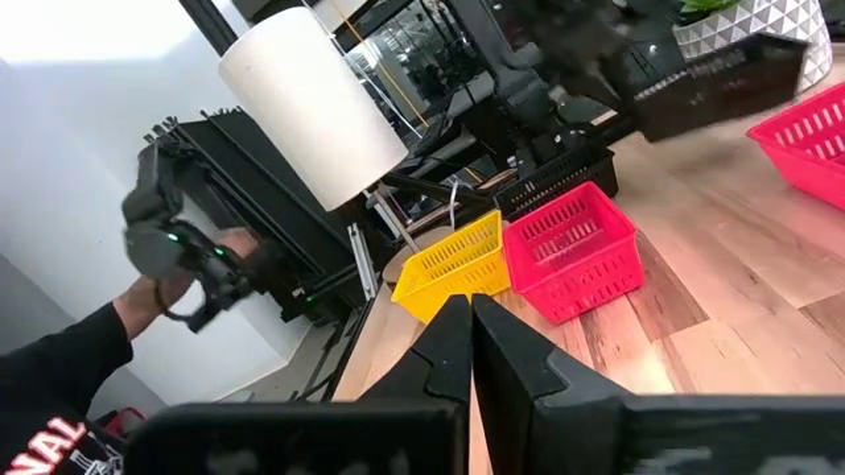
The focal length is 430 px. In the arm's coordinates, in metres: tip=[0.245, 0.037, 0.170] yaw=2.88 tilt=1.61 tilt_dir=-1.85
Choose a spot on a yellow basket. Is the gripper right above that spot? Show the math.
Yellow basket: pixel (458, 271)
Going straight down, the gripper lands: below the image
Error right in the image ≈ -0.055 m
Error up in the image ≈ 0.352 m
Image right, in the arm's axes = (cos(yaw), sin(yaw)) = (cos(2.88), sin(2.88)) = (-0.966, 0.259)
Image up, in the arm's axes = (-sin(yaw), cos(yaw)) = (-0.259, -0.966)
Move = error right × image right + error up × image up = -0.055 × (-0.966, 0.259) + 0.352 × (-0.259, -0.966) = (-0.038, -0.354) m
Goal = tip + move = (0.245, 0.037) + (-0.038, -0.354) = (0.207, -0.317) m
Length of the move = √((-0.038)² + (-0.354)²) = 0.356 m
Lined up (within 0.02 m)? 0.356 ≥ 0.02, so no
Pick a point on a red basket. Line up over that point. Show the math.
Red basket: pixel (571, 244)
Going straight down, the gripper lands: below the image
Error right in the image ≈ 0.068 m
Error up in the image ≈ 0.369 m
Image right, in the arm's axes = (cos(yaw), sin(yaw)) = (cos(2.88), sin(2.88)) = (-0.966, 0.259)
Image up, in the arm's axes = (-sin(yaw), cos(yaw)) = (-0.259, -0.966)
Move = error right × image right + error up × image up = 0.068 × (-0.966, 0.259) + 0.369 × (-0.259, -0.966) = (-0.161, -0.339) m
Goal = tip + move = (0.245, 0.037) + (-0.161, -0.339) = (0.084, -0.302) m
Length of the move = √((-0.161)² + (-0.339)²) = 0.375 m
Lined up before moving (within 0.02 m)? 0.375 ≥ 0.02, so no
